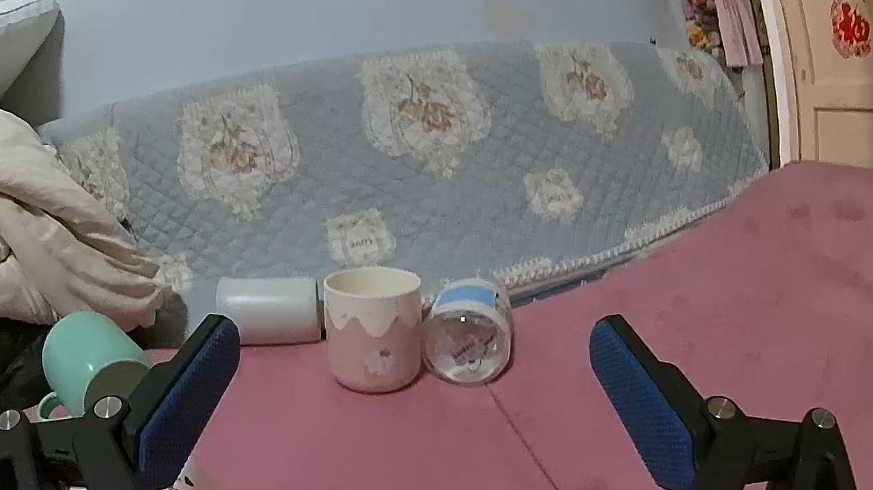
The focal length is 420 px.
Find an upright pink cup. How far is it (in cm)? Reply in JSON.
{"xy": [372, 326], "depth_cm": 30.4}
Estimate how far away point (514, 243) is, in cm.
56.3
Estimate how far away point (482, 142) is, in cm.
60.3
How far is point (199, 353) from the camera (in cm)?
8.7
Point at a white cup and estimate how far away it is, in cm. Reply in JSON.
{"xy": [270, 309], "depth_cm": 39.9}
